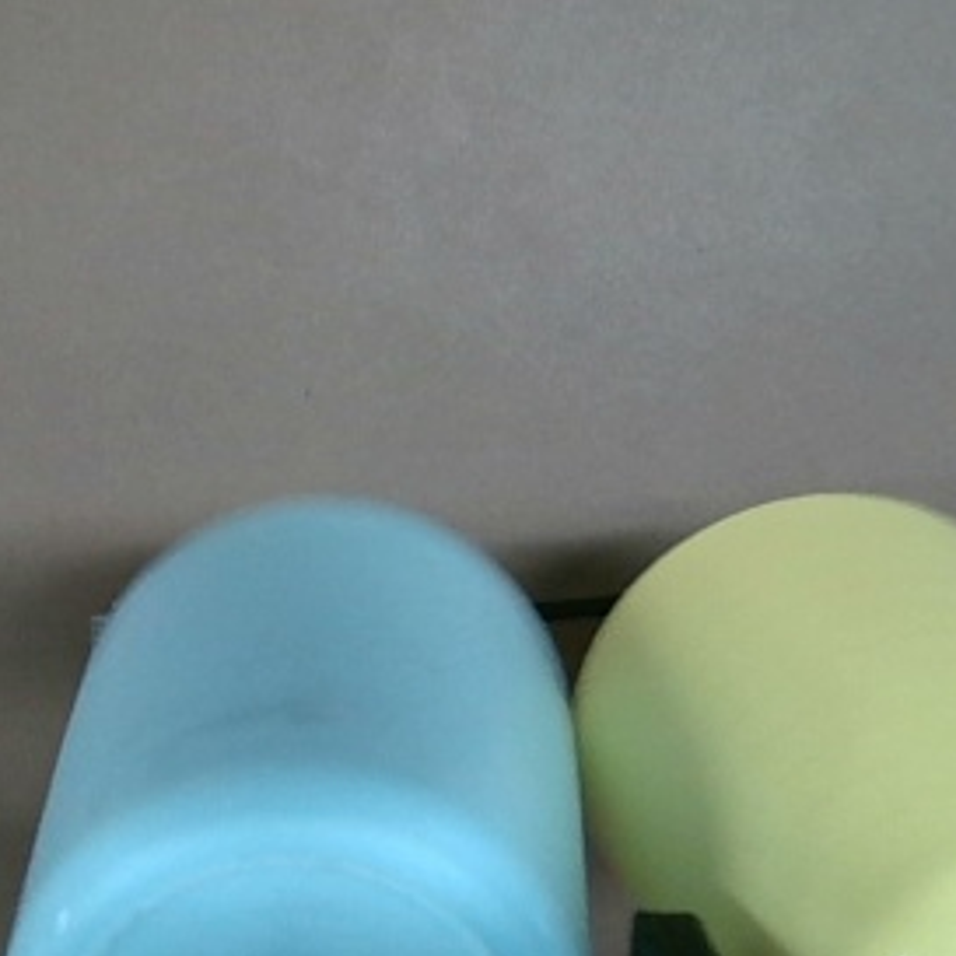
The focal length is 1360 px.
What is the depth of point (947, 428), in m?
0.29
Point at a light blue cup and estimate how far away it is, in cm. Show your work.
Pixel: (299, 922)
Opposite edges: (26, 877), (583, 877)
Size in pixels = 583 - 26 = 557 px
True size ≈ 5.9 cm
Distance from the camera = focal length * true size / size in pixels = 1360 * 5.9 / 557 = 14.4 cm
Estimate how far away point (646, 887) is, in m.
0.17
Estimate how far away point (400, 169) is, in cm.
28.5
